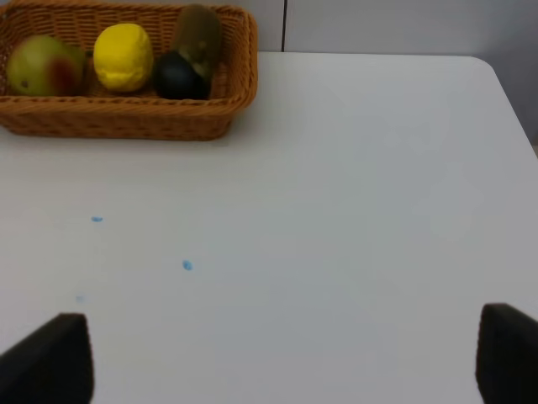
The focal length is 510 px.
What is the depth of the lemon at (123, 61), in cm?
54.0
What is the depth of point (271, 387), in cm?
37.2
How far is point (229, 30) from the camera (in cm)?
61.4
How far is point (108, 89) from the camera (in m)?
0.56
